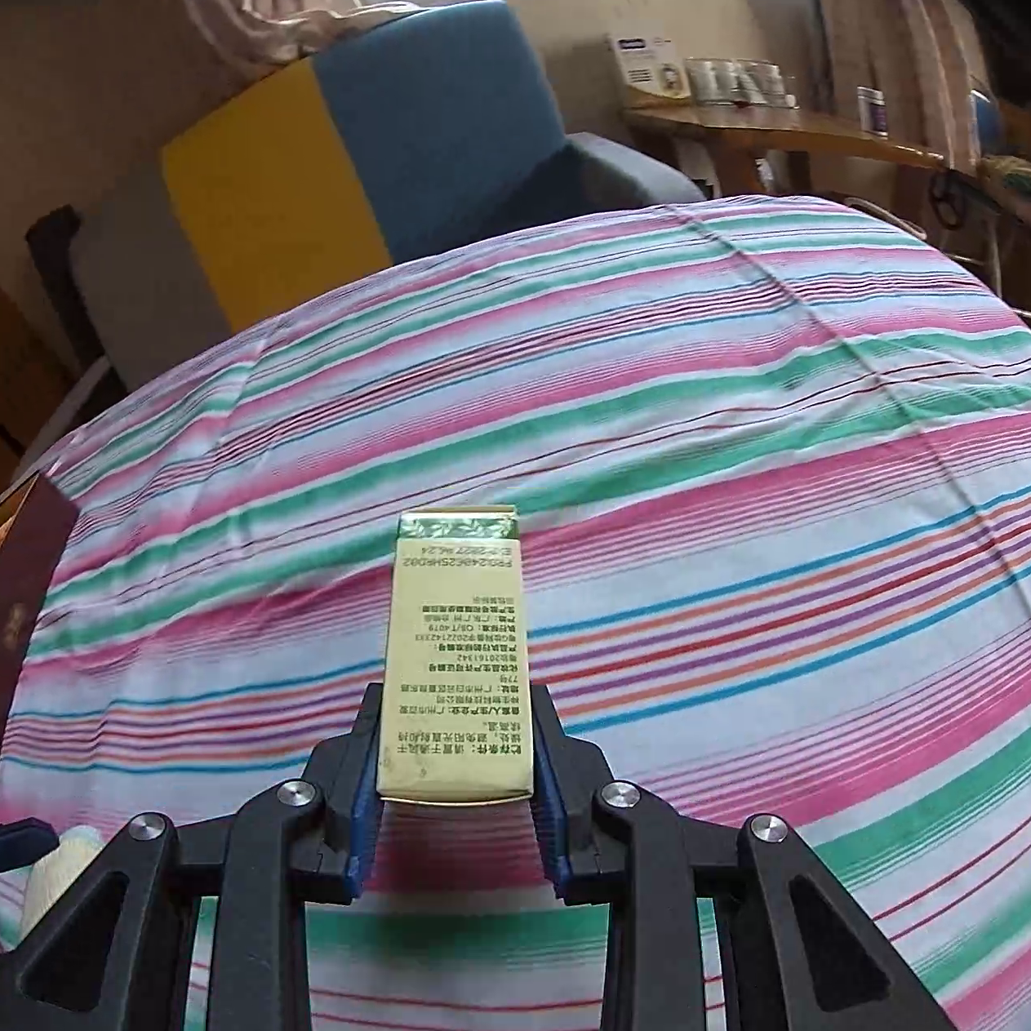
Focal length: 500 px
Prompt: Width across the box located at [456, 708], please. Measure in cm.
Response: Approximately 3.3 cm

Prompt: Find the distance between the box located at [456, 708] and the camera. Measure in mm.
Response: Approximately 109 mm

